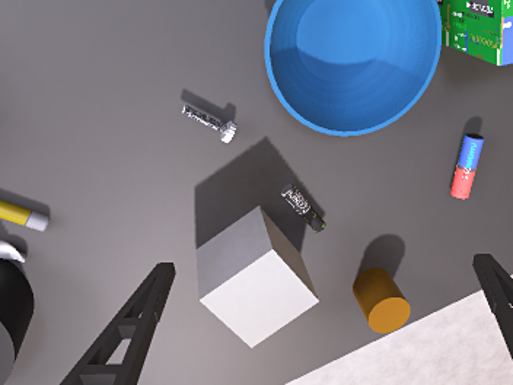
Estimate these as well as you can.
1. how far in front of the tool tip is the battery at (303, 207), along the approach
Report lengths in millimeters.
about 170 millimetres
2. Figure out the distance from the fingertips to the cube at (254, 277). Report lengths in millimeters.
about 165 millimetres
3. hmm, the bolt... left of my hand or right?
left
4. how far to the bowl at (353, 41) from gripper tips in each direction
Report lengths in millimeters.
right 23 millimetres, up 13 millimetres, forward 197 millimetres
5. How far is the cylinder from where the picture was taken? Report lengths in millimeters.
about 372 millimetres
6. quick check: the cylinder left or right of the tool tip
right
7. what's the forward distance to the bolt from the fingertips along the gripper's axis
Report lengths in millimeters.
about 164 millimetres
